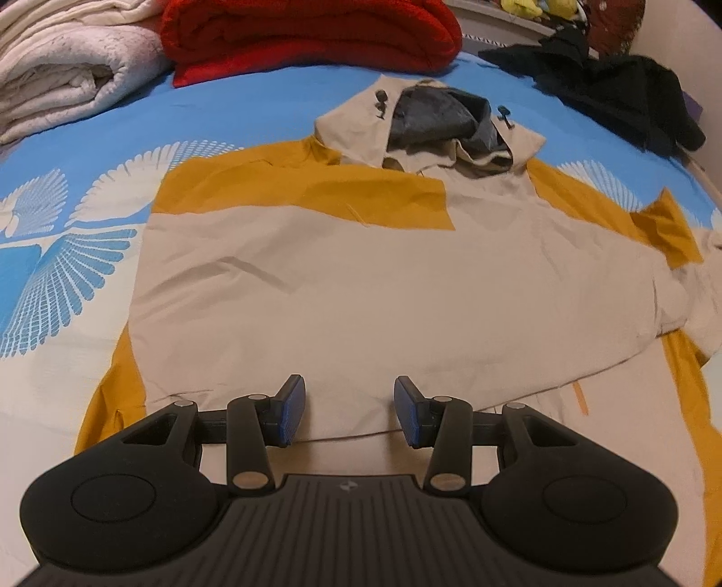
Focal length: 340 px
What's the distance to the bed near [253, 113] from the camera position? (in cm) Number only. 41.6
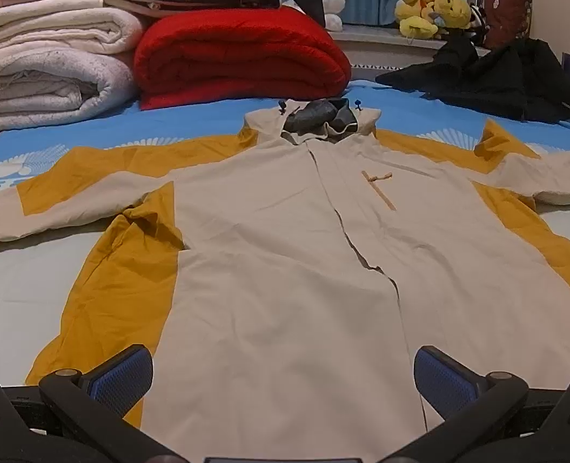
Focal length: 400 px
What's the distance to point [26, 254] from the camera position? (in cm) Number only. 45.9
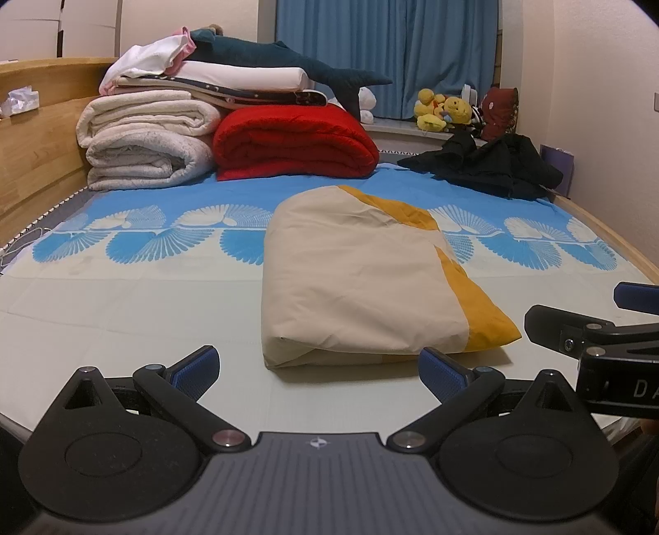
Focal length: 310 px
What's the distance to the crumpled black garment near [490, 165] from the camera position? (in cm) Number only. 105.5
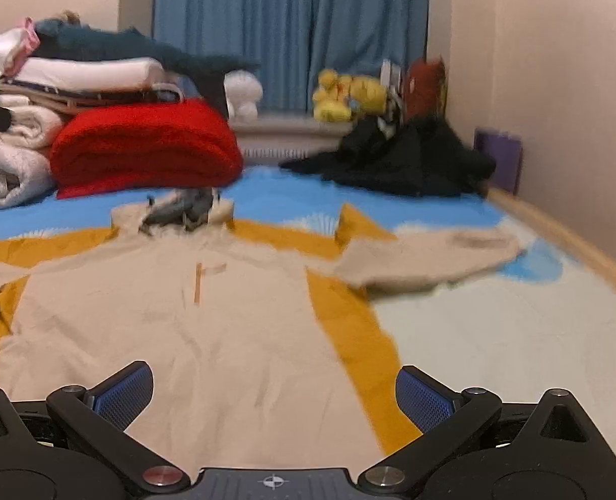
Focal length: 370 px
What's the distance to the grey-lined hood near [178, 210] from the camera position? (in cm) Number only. 74.3
